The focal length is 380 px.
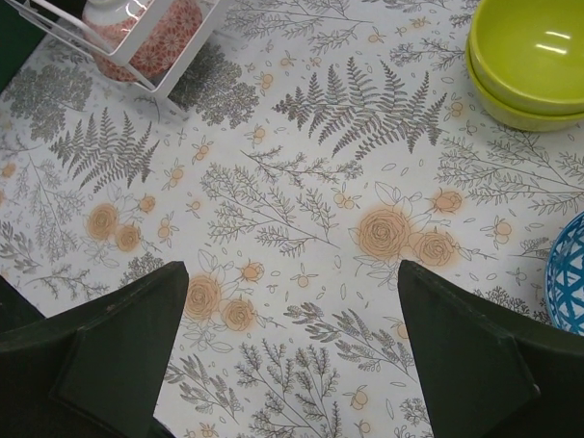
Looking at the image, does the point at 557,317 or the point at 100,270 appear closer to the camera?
the point at 557,317

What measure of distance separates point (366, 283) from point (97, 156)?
1.075 ft

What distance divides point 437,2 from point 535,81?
0.131 m

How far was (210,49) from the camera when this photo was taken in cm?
41.4

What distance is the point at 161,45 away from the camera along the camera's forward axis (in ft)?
1.110

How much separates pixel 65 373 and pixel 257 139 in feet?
1.029

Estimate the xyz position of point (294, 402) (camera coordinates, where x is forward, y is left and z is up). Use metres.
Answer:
(0.295, -0.002, -0.144)

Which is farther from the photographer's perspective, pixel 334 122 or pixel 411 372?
pixel 334 122

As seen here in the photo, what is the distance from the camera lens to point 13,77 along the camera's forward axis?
508 millimetres

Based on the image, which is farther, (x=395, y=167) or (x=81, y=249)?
(x=81, y=249)

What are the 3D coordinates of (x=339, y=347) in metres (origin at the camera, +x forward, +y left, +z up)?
(0.295, -0.037, -0.100)

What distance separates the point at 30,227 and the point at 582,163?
21.18 inches

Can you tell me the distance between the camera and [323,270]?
12.37 inches

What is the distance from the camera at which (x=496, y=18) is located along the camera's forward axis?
267mm

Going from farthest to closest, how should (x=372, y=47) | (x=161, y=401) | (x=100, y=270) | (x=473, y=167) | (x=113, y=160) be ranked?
1. (x=113, y=160)
2. (x=100, y=270)
3. (x=372, y=47)
4. (x=161, y=401)
5. (x=473, y=167)

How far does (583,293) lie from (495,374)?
228 mm

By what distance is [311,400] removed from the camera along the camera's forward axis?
292 mm

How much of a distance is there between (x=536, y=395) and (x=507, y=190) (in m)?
0.261

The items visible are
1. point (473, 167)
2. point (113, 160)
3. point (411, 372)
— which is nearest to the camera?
point (411, 372)

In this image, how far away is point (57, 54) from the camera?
493 mm

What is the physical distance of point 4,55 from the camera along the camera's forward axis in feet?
1.588

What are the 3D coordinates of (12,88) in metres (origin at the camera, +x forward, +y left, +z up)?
(0.504, 0.374, 0.175)

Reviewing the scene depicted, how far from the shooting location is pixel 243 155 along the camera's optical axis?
0.366 m
